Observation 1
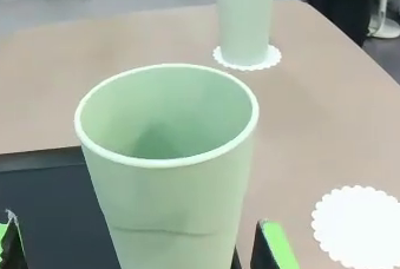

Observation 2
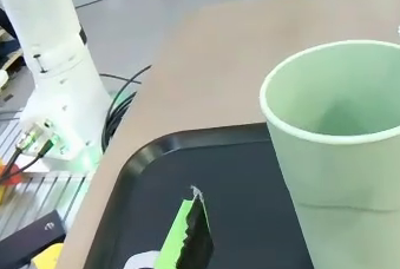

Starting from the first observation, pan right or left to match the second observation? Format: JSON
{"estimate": "left"}
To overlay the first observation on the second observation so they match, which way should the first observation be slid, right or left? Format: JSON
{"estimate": "right"}
